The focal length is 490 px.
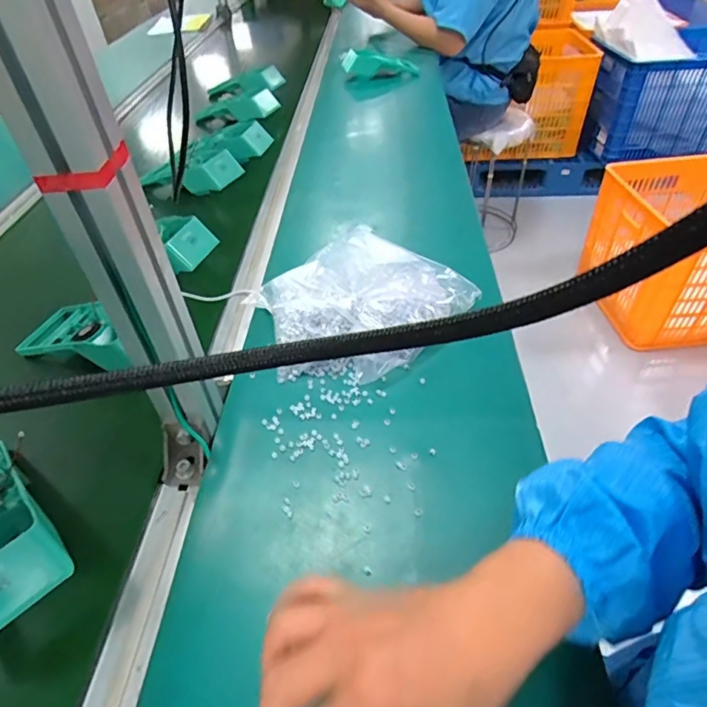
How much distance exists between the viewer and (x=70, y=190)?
0.924 ft

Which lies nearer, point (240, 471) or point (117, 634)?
point (117, 634)

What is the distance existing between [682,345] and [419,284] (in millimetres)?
1366

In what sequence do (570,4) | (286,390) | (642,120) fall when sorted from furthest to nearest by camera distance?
(570,4) → (642,120) → (286,390)

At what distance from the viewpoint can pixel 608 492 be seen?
286mm

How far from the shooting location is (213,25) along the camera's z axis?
1925 millimetres

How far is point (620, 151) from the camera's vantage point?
7.053 feet

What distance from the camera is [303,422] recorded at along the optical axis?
1.530 feet

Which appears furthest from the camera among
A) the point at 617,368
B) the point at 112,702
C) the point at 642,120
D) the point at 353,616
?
the point at 642,120

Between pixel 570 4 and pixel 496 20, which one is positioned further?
pixel 570 4

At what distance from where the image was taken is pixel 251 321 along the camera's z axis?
57.0 centimetres

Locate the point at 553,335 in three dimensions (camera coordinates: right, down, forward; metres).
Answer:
(0.622, -0.057, 1.523)

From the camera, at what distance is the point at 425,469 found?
1.400 ft

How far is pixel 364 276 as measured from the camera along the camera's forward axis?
560 mm

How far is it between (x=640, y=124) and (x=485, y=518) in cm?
227.1

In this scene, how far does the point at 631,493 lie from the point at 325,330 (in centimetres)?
32.0

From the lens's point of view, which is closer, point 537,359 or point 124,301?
point 124,301

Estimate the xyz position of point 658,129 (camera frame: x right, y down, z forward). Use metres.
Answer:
(1.292, -0.950, 2.071)

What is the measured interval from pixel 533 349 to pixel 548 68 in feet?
4.314

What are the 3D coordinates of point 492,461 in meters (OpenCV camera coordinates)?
(0.121, 0.094, 0.425)

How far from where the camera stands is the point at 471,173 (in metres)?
2.267

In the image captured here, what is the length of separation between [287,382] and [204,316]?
0.507ft

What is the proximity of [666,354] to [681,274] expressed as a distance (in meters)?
0.253
